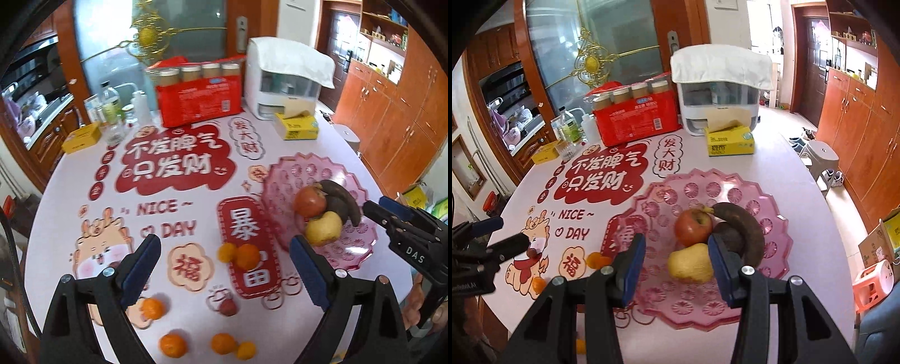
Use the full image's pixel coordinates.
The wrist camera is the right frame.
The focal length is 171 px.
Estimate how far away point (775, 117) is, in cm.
211.9
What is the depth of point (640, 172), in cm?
46.4
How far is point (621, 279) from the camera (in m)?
0.07
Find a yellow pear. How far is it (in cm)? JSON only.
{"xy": [690, 265], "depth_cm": 21.0}
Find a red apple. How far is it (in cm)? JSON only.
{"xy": [694, 228], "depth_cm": 26.1}
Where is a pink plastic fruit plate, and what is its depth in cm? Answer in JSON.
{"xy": [665, 294], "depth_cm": 21.3}
